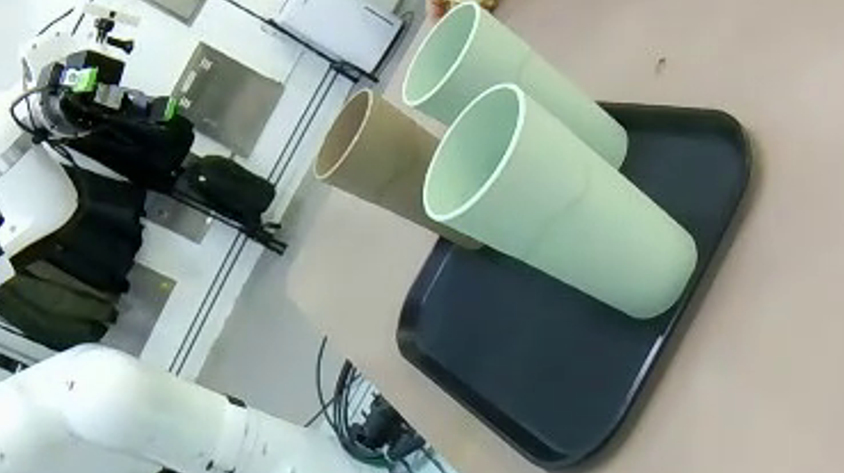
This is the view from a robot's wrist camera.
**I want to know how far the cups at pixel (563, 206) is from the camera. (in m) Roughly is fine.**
Looks like 0.44 m.

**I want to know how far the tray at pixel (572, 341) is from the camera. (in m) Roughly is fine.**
Looks like 0.57 m.

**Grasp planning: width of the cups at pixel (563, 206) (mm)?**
I'd put it at 76 mm.

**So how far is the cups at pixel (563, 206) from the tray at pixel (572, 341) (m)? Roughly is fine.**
Around 0.16 m.

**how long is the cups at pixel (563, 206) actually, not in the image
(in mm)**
Around 173 mm long.

